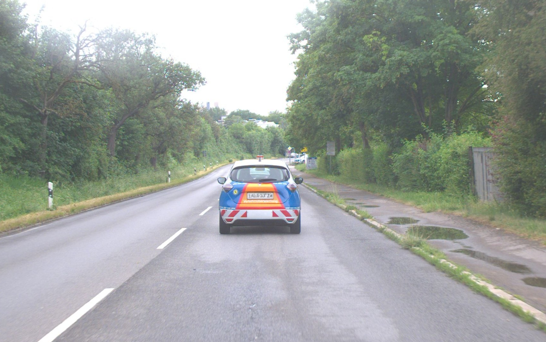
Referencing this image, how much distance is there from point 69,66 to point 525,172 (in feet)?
96.7

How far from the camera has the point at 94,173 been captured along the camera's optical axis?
194 ft

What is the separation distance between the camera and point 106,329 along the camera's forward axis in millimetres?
10223

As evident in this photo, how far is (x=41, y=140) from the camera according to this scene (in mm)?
50456

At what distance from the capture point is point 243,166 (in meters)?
22.0

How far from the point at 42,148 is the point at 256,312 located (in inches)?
1557

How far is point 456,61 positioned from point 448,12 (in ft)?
8.17

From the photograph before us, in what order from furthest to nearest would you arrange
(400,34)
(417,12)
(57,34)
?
(57,34) > (400,34) > (417,12)

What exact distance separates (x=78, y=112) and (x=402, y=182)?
16.0 meters

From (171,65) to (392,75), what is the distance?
28.3 metres

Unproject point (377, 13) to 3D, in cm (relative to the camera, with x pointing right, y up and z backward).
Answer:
(461, 684, -4796)

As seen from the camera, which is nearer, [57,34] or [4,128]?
[4,128]

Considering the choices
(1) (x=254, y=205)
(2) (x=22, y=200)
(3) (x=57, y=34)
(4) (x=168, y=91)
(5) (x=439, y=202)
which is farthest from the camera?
(4) (x=168, y=91)

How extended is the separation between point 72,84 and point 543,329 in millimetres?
44892

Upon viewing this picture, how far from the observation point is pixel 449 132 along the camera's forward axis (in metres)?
48.8

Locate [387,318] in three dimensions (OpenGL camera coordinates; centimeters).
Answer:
(115, -147, -1099)

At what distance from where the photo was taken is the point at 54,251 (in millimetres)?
20802

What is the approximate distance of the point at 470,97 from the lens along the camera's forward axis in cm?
5116

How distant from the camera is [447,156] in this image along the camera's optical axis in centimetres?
3815

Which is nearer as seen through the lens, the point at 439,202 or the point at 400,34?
the point at 439,202

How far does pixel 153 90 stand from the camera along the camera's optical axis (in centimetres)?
6985

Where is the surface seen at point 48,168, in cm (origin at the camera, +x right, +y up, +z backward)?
(-1035, 10, -5043)

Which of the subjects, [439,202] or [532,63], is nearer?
[532,63]
